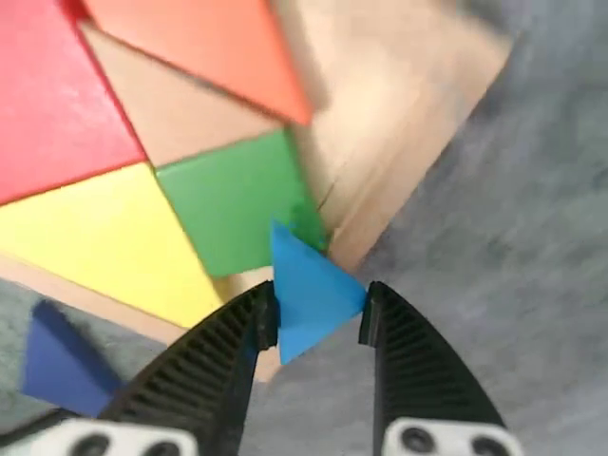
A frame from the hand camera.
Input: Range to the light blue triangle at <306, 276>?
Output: 4.4 in.
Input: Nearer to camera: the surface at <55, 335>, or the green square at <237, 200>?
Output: The green square at <237, 200>.
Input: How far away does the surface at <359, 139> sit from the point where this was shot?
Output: 4.4 in.
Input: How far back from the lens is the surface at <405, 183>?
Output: 4.3 in.
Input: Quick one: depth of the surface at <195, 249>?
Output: 4.8 in.
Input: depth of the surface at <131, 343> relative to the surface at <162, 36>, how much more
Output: 2.6 in.
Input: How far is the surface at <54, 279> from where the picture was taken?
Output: 5.2 in.
